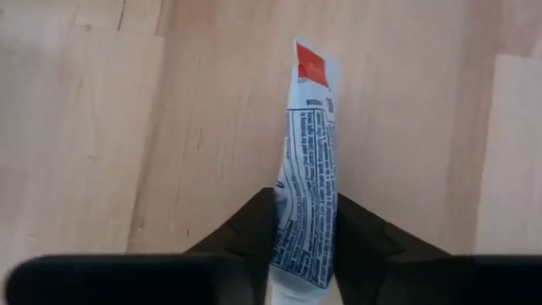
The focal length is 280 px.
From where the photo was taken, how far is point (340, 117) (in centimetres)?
10.6

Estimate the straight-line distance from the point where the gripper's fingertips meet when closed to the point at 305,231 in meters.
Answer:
0.029

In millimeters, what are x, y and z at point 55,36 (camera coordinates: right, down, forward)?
(-88, -48, 110)

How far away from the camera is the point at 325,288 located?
0.266ft

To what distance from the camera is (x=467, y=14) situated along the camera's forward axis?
0.354 feet

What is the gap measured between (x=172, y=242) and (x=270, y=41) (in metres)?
0.087

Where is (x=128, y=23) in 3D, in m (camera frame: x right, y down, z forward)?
(-0.059, -0.053, 0.110)

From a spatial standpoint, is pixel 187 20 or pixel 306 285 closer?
pixel 306 285

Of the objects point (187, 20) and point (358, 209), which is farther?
point (187, 20)

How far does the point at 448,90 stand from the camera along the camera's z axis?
0.348 ft

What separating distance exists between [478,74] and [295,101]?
0.078 m

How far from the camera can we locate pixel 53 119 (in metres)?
0.108

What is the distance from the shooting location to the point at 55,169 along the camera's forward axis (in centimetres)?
10.7

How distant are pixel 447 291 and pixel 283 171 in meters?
0.053

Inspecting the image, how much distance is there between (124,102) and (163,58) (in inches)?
0.92

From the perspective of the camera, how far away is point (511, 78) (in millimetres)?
106

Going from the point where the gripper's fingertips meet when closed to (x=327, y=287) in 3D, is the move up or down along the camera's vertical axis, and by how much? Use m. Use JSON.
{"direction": "down", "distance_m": 0.020}

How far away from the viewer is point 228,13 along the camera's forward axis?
10.9 centimetres

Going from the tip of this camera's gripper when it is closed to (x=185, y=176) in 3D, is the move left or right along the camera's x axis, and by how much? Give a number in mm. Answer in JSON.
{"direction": "left", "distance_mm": 44}

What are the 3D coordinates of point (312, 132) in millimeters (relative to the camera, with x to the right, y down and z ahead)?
(12, -7, 83)

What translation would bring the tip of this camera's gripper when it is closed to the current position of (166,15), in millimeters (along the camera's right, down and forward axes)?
(-53, -75, 0)

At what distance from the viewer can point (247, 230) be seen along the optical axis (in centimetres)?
7.1

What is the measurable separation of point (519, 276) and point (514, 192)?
0.092 metres

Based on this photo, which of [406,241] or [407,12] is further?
[407,12]

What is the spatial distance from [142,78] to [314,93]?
0.070 meters
